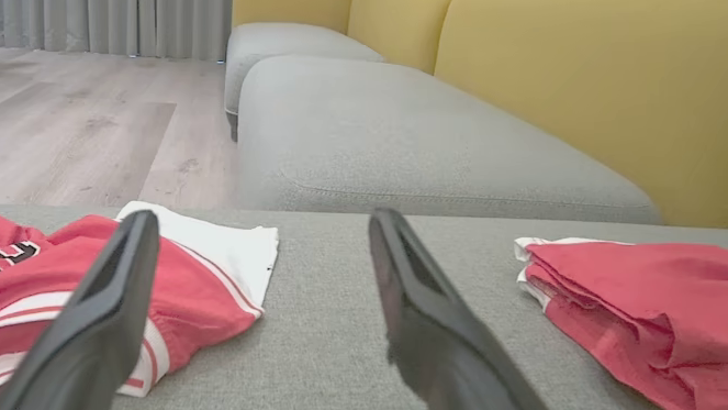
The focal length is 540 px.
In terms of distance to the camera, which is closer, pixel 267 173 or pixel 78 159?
pixel 267 173

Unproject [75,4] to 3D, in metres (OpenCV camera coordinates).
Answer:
(-1.889, -1.327, 3.214)

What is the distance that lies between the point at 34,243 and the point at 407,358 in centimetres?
29.1

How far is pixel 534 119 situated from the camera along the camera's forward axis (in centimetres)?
121.8

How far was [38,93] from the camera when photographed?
7.245 feet

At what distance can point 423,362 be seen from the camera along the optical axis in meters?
0.089

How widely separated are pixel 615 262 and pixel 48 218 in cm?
42.1

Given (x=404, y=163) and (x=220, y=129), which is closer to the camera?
(x=404, y=163)

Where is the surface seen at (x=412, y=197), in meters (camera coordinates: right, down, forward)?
(0.059, -0.011, 0.715)

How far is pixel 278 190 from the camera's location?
2.318 ft

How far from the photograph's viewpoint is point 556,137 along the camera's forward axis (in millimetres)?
1047

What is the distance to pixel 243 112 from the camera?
4.468 ft

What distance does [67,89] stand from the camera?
7.574 ft

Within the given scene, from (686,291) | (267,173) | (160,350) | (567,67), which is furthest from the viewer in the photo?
(567,67)

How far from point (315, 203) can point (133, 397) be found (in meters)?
0.454

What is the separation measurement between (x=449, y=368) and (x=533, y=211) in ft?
2.311

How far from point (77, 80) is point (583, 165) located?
2471 mm

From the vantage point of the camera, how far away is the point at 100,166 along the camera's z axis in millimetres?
1528

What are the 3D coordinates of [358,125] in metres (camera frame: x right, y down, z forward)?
(-0.011, -0.128, 0.874)

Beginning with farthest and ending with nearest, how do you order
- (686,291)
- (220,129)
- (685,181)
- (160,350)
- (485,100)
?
(220,129)
(485,100)
(685,181)
(686,291)
(160,350)

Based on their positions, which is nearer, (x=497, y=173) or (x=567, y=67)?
(x=497, y=173)

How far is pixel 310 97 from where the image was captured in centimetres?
104.2

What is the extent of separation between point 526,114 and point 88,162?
1237 millimetres
